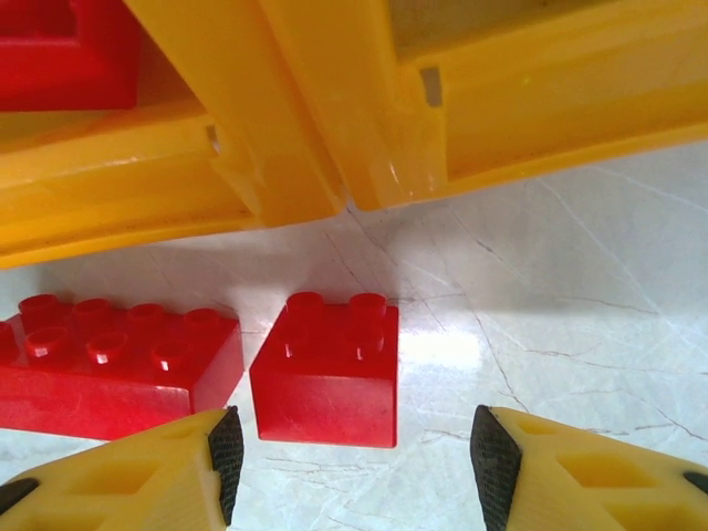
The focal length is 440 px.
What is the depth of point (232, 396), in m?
0.135
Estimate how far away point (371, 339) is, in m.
0.099
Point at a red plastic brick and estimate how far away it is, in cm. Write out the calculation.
Location: (325, 365)
Edges: (251, 368), (396, 370)
Span in the image = sqrt((396 - 251)^2 + (370 - 368)^2) = 145 px
True span ≈ 3.2 cm
Distance = focal length * true span / span in the image = 440 * 3.2 / 145 = 9.7 cm
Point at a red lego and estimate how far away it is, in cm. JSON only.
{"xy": [70, 52], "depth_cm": 6.9}
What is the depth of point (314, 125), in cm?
5.8
